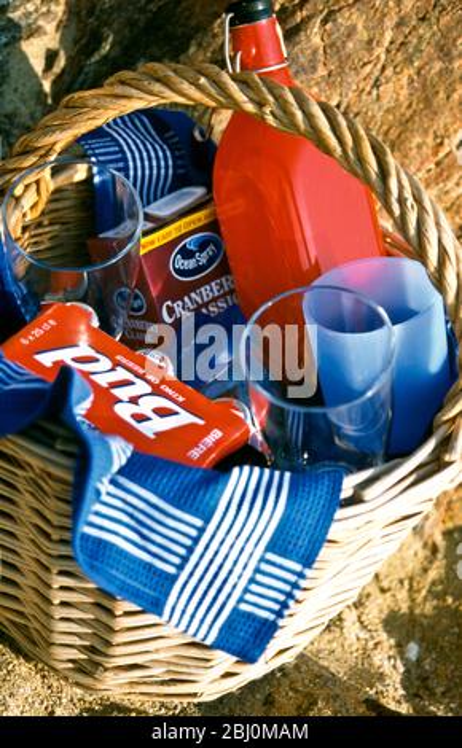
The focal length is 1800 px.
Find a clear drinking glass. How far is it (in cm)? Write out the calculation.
Location: (321, 377)
Edges: (308, 288), (332, 460)
Size in pixels = sqrt((332 - 308)**2 + (460 - 288)**2) = 174 px
Actual size ~ 9.6 cm
Distance from the camera = focal length * actual size / size in pixels = 1800 * 9.6 / 174 = 99.3 cm
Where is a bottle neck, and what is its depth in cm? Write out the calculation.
Location: (262, 50)
Edges: (241, 26), (290, 85)
Size in pixels = sqrt((290 - 241)**2 + (85 - 26)**2) = 77 px
Actual size ~ 4.4 cm
Distance from the camera = focal length * actual size / size in pixels = 1800 * 4.4 / 77 = 102.9 cm
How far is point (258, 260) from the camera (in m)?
1.104
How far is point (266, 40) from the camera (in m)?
1.039
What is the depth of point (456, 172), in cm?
124.4
